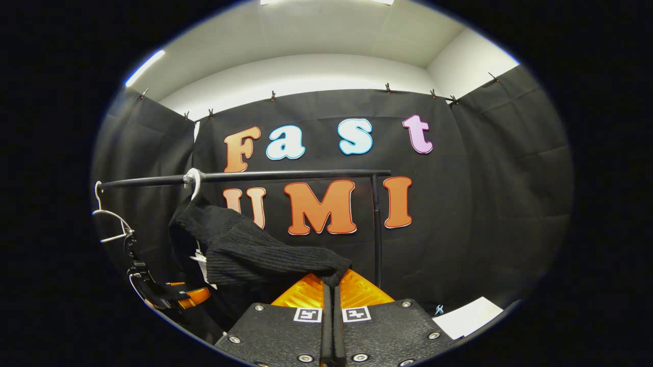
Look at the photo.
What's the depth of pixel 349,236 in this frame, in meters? From where the picture was taken, pixel 349,236 is about 0.869m away.
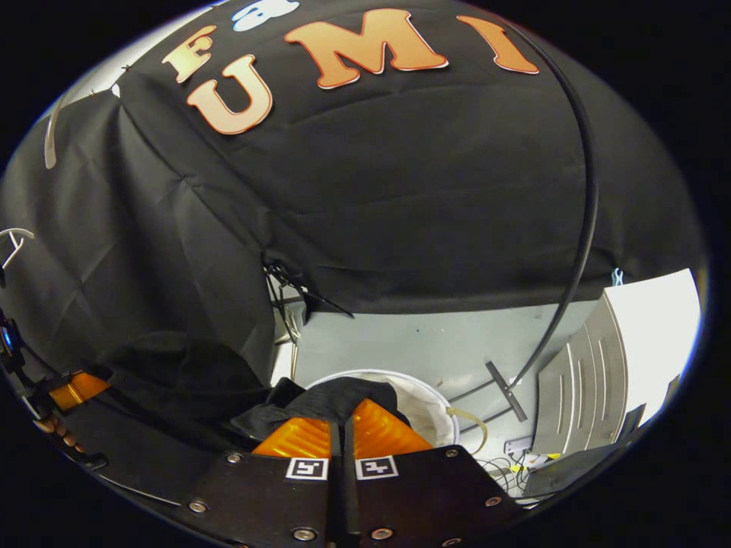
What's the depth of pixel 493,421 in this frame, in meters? From where the picture was taken, pixel 493,421 is about 0.668m away.
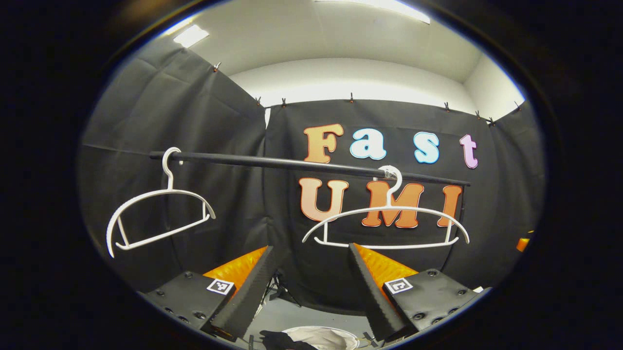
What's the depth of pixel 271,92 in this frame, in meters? From where the picture was taken, pixel 271,92 is about 1.407m away.
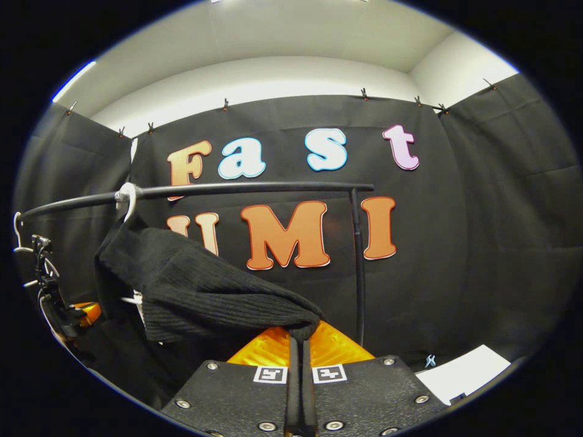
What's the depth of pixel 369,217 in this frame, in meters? From where the picture was taken, pixel 369,217 is about 0.864m away.
